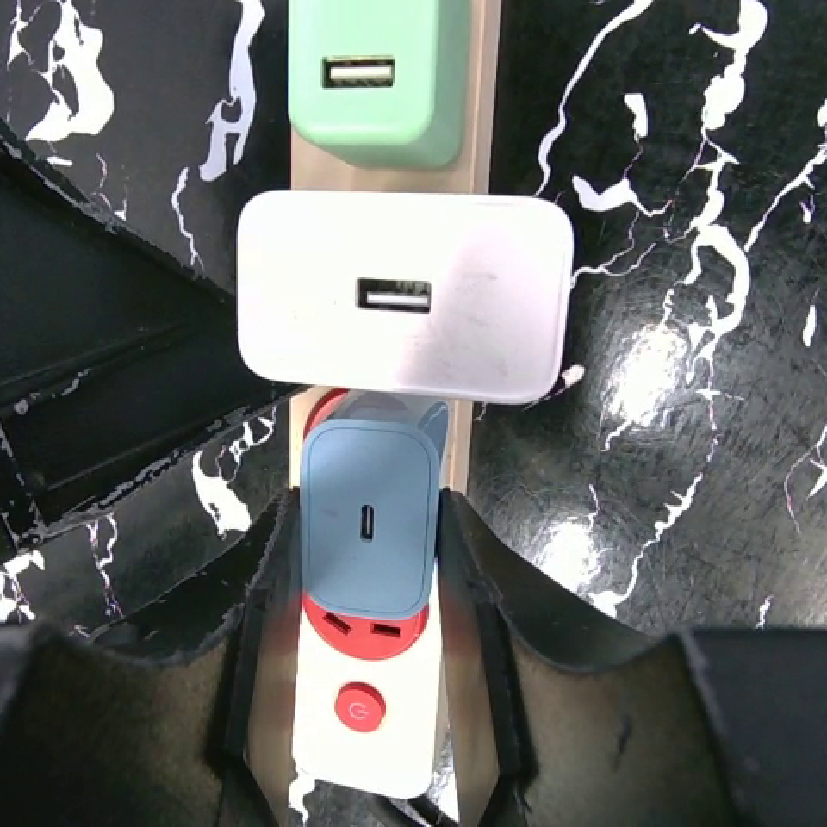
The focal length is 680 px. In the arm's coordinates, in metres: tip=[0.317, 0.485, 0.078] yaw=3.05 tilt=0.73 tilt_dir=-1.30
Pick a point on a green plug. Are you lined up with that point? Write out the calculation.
Green plug: at (378, 68)
Spot straight below the gripper: (370, 508)
Error right in the picture ≈ 0.009 m
Error up in the picture ≈ 0.083 m
Picture right, in the arm's axes = (cos(yaw), sin(yaw)) = (cos(3.05), sin(3.05)) = (-0.996, 0.091)
Picture up, in the arm's axes = (-sin(yaw), cos(yaw)) = (-0.091, -0.996)
Move = error right * picture right + error up * picture up = 0.009 * (-0.996, 0.091) + 0.083 * (-0.091, -0.996) = (-0.017, -0.082) m
Goal = tip + move = (0.317, 0.485) + (-0.017, -0.082) = (0.300, 0.403) m
Distance to move = sqrt((-0.017)^2 + (-0.082)^2) = 0.084 m
Lined up (within 0.02 m)? 0.084 >= 0.02, so no
